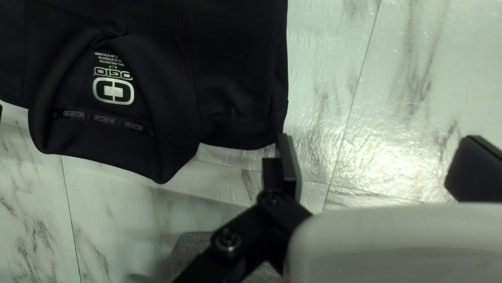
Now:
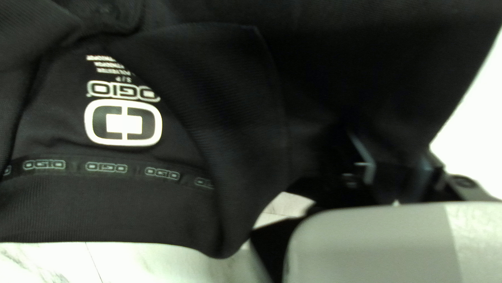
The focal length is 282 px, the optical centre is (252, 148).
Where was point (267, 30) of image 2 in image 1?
[178, 34]
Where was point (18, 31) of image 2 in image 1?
[55, 27]
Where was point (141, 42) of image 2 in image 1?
[116, 36]
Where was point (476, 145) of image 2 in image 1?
[301, 107]
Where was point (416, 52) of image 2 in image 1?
[243, 45]
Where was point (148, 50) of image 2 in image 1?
[119, 40]
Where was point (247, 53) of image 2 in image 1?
[168, 45]
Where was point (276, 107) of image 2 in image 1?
[183, 74]
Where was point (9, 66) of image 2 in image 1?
[45, 46]
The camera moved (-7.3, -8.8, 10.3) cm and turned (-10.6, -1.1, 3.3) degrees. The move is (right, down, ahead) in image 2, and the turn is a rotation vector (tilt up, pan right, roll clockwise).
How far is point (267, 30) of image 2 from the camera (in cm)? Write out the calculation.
Match in image 1: (178, 34)
Lens distortion: small
Corrected for the turn = (178, 34) rotated by (10.6, 1.1, -3.3) degrees = (168, -27)
Disparity in x = 168 − 267 = -99 px
Pixels from centre = 168 − 252 = -84 px
Depth = (focal length × move right − pixels from centre × move ahead) ÷ disparity = (282 × (-7.3) − (-84) × 10.3) ÷ (-99) = (-2058.6 − (-865.2)) ÷ (-99) = -1193.4 ÷ (-99) = 12.1 cm
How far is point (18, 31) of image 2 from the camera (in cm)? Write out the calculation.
Match in image 1: (55, 27)
Lens distortion: small
Corrected for the turn = (55, 27) rotated by (10.6, 1.1, -3.3) degrees = (35, -25)
Disparity in y = -25 − 31 = -56 px
Pixels from centre = -25 − 148 = -173 px
Depth = (focal length × move down − pixels from centre × move ahead) ÷ disparity = (282 × (-8.8) − (-173) × 10.3) ÷ (-56) = (-2481.6 − (-1781.9)) ÷ (-56) = -699.7 ÷ (-56) = 12.5 cm
